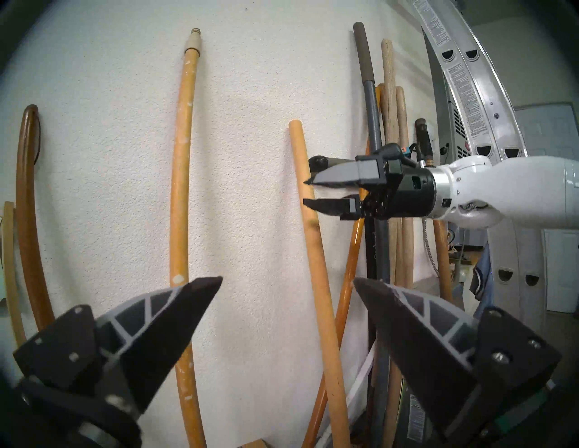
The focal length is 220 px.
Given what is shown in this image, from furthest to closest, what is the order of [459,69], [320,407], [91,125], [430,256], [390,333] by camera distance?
[430,256] > [459,69] > [320,407] > [91,125] > [390,333]

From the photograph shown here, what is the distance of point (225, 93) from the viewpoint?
0.41 metres

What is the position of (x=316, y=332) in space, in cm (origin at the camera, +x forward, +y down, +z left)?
(55.5, 28.4, -7.4)

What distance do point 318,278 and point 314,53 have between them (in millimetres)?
560

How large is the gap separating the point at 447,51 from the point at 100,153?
86.4 cm

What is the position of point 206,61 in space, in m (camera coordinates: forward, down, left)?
(0.386, -0.315, 0.159)

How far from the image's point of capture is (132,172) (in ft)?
1.09

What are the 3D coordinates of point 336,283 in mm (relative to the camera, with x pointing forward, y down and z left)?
(587, 165, -132)

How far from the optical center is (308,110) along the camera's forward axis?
0.52 meters

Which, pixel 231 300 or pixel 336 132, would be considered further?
pixel 336 132

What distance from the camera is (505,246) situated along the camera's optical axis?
42.3cm

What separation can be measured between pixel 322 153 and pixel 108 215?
47.0cm

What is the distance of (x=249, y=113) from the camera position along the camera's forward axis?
43.9 centimetres

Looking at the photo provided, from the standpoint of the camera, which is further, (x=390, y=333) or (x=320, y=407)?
(x=320, y=407)

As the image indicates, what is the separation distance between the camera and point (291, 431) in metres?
0.52

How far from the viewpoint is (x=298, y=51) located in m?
0.50

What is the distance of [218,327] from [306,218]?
276 mm

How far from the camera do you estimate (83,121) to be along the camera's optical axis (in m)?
0.28

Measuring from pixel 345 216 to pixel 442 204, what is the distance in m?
0.14

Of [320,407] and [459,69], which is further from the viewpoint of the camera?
[459,69]

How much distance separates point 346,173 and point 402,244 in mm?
381

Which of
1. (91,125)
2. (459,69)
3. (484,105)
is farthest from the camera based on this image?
(459,69)

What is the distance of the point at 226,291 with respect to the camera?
1.392 ft
